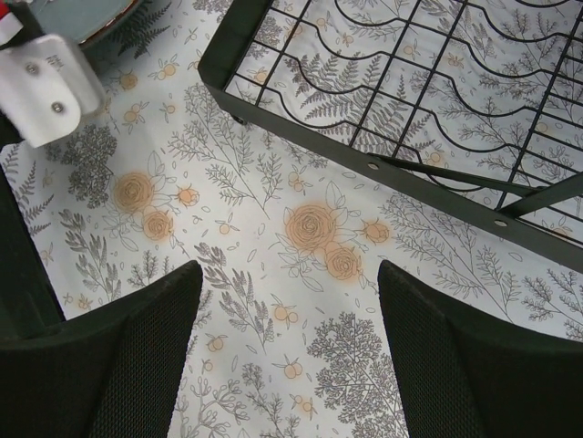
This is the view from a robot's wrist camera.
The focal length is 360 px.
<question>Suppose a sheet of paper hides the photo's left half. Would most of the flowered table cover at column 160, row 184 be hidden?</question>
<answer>yes</answer>
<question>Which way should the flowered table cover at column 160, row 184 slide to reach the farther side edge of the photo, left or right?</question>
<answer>right</answer>
